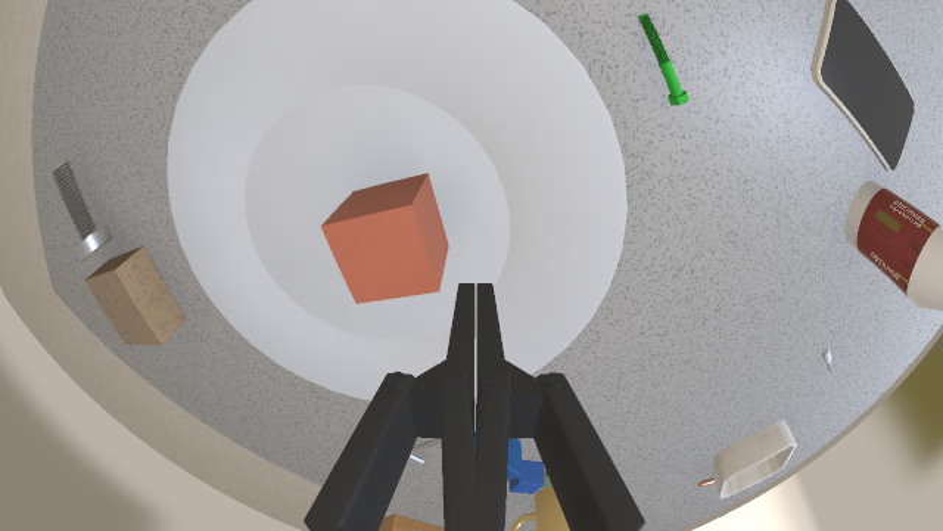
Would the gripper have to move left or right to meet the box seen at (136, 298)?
left
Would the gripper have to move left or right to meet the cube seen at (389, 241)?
left
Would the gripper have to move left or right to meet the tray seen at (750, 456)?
right
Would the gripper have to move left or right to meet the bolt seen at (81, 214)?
left
